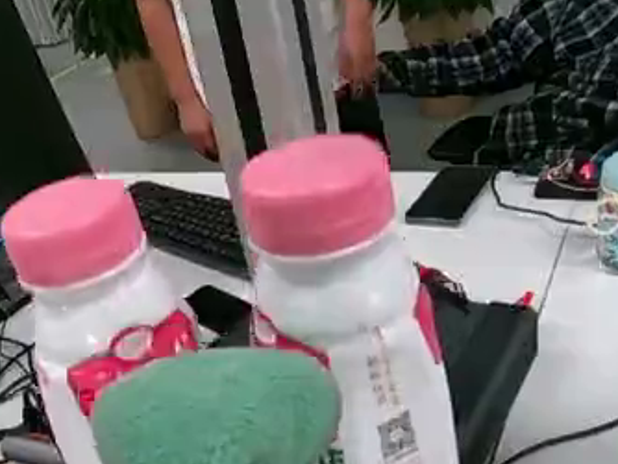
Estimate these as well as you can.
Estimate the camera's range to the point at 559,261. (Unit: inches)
~33.1 in.
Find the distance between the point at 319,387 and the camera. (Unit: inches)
~6.4 in.
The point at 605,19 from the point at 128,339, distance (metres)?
~1.331 m.
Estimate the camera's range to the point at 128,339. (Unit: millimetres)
~205 mm.
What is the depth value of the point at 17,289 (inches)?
~37.6 in.
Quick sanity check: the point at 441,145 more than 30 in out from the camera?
Yep.
